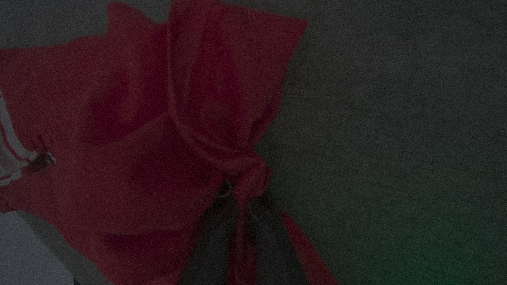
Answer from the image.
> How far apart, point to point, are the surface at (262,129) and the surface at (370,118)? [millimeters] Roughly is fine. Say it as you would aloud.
thirty-six millimetres
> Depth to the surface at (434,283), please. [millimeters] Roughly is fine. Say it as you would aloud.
seventy-five millimetres
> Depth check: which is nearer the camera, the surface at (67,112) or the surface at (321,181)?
the surface at (321,181)
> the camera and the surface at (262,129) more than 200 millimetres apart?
no
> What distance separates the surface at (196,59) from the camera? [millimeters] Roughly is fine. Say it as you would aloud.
eighty-one millimetres
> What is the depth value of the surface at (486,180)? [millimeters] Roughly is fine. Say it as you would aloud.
sixty-seven millimetres
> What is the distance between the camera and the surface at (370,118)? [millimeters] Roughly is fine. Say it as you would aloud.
seventy-eight millimetres
